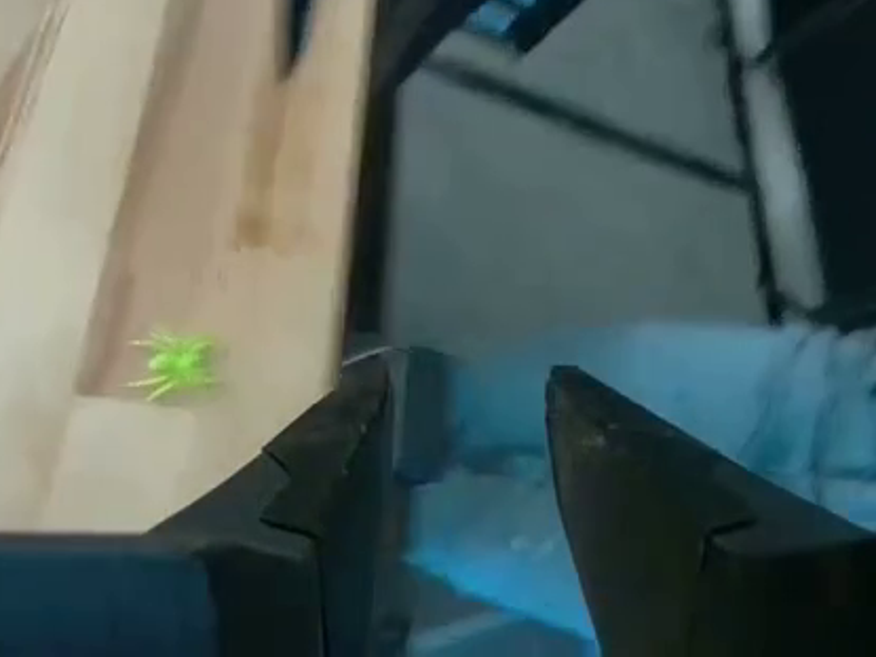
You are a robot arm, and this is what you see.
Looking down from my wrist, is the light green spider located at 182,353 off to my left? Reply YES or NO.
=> YES.
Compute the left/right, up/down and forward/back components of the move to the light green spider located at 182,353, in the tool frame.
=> Left 0.099 metres, down 0.060 metres, forward 0.139 metres.
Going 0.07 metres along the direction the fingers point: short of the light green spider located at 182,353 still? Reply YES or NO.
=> YES.
